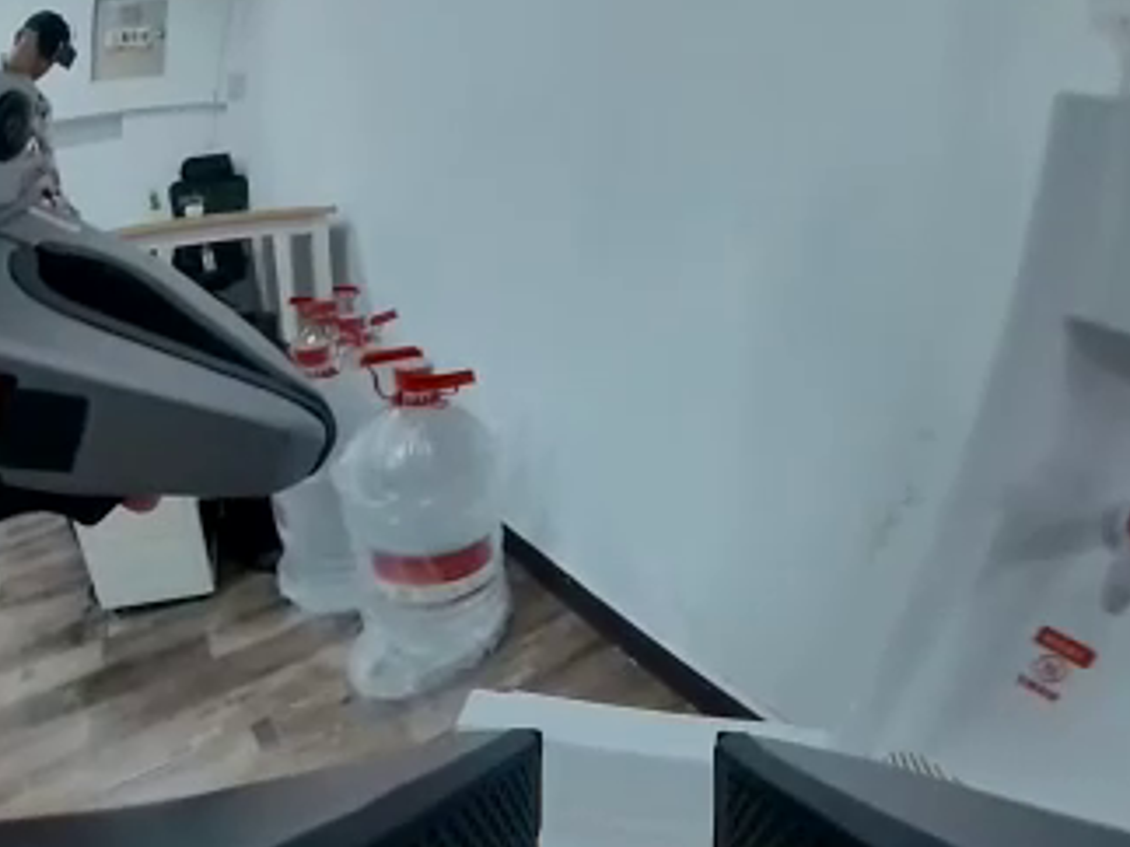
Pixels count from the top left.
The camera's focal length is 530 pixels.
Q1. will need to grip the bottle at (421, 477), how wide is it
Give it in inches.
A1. Just about 8.7 in.

